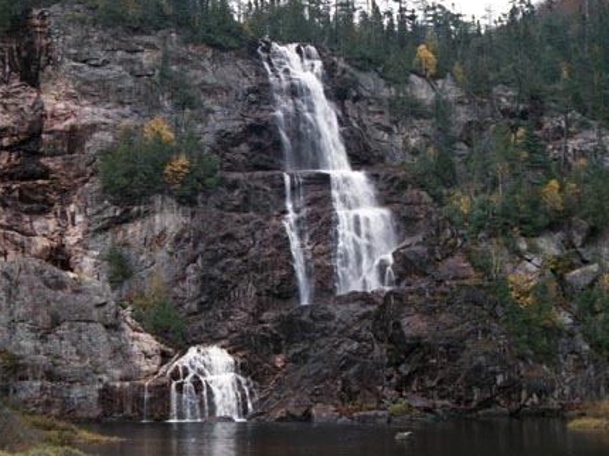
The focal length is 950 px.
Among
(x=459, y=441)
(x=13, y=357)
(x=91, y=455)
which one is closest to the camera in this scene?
(x=91, y=455)

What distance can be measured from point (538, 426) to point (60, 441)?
118 feet

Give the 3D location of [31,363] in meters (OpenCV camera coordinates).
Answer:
(-22.73, 11.26, 80.21)

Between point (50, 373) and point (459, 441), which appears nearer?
point (459, 441)

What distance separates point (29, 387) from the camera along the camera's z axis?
259ft

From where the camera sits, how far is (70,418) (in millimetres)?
78669

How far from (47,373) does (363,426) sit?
2691 centimetres

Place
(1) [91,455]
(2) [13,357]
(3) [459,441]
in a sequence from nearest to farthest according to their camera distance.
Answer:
(1) [91,455] → (3) [459,441] → (2) [13,357]

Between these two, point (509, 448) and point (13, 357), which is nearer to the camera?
point (509, 448)

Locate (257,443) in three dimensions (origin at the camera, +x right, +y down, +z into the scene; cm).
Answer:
(-298, 1364, 6043)

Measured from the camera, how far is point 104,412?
80.5 meters

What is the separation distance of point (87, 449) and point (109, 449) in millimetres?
1275

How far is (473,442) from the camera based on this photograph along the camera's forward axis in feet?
196

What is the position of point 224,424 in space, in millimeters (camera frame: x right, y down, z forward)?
(-6549, 16094, 78564)

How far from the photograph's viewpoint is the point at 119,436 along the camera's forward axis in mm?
65124

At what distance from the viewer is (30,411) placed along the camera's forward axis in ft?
252

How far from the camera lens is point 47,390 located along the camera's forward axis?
79.4 m

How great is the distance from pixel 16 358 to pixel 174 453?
3057 centimetres

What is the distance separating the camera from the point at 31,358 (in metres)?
80.6

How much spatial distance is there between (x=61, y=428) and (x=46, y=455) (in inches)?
734

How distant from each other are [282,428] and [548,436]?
20.9m

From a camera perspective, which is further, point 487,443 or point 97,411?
point 97,411

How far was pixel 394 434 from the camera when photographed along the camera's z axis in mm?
67804
